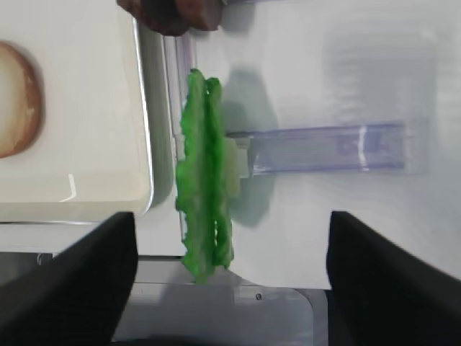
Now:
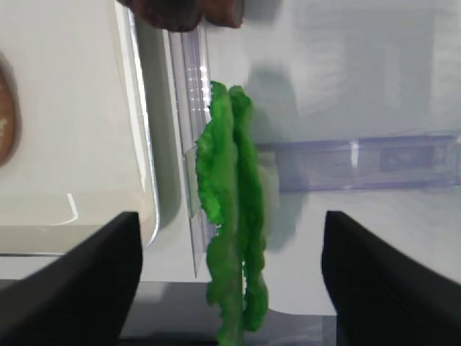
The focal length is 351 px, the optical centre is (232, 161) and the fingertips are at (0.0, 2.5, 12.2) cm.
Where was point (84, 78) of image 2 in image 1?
[97, 76]
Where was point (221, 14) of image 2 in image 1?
[196, 18]
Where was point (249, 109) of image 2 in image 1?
[218, 87]
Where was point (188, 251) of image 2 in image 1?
[179, 226]
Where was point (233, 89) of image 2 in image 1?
[210, 79]
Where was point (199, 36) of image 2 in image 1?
[189, 42]
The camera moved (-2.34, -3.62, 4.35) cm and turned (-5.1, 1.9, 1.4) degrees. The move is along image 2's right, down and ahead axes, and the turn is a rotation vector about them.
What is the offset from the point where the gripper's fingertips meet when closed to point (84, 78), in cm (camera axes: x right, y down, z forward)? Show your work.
Match in image 1: (97, 76)
Lens distortion: small
Without the rotation = (97, 76) rotated by (5.1, -1.9, -1.4) degrees = (77, 44)
Parallax in y = 44 - 78 = -34 px
Pixels from centre = 44 - 161 = -117 px
Depth = (focal length * move down - pixels from centre * move ahead) / parallax = (351 * (-3.62) - (-117) * 4.35) / (-34) = (-1270.62 - (-508.95)) / (-34) = -761.67 / (-34) = 22.4 cm
Right of the camera = (x - centre x) * depth / focal length = (84 - 232) * 22.4 / 351 = -9.4 cm
Down from the camera = (y - centre y) * depth / focal length = (78 - 161) * 22.4 / 351 = -5.3 cm
From the fingertips = (right, down, depth) - fingertips = (-9.4, -5.3, 22.4) - (0.0, 2.5, 12.2) = (-9.4, -7.8, 10.2) cm
If I closed now, would that point be between the fingertips? no
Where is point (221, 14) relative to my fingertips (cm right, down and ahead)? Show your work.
Match in image 1: (196, 18)
Lens distortion: small
Without the rotation = (196, 18) rotated by (5.1, -1.9, -1.4) degrees = (178, -19)
Parallax in x = 178 - 221 = -43 px
Pixels from centre = 178 - 232 = -54 px
Depth = (focal length * move right - pixels from centre * move ahead) / parallax = (351 * (-2.34) - (-54) * 4.35) / (-43) = (-821.34 - (-234.9)) / (-43) = -586.44 / (-43) = 13.6 cm
Right of the camera = (x - centre x) * depth / focal length = (221 - 232) * 13.6 / 351 = -0.4 cm
Down from the camera = (y - centre y) * depth / focal length = (14 - 161) * 13.6 / 351 = -5.7 cm
From the fingertips = (right, down, depth) - fingertips = (-0.4, -5.7, 13.6) - (0.0, 2.5, 12.2) = (-0.4, -8.2, 1.4) cm
If I closed now, would that point be between the fingertips? no
